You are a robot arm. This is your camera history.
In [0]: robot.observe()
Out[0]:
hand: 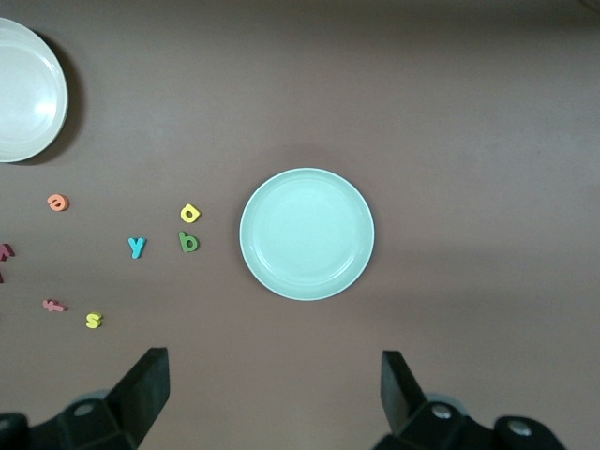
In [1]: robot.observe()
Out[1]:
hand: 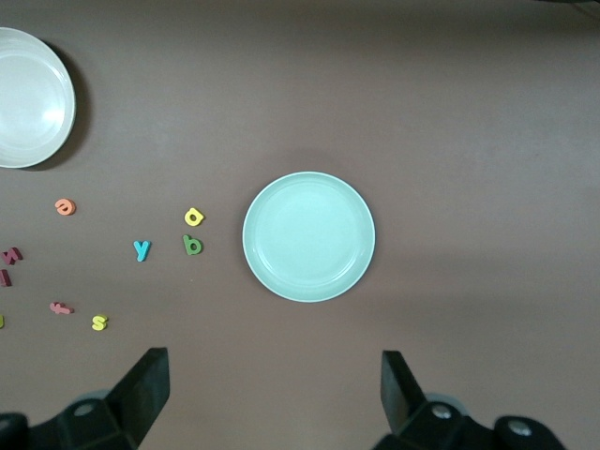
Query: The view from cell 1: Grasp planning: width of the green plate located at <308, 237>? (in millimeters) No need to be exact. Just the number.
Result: 201
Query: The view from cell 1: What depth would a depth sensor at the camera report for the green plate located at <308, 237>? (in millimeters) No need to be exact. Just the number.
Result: 566
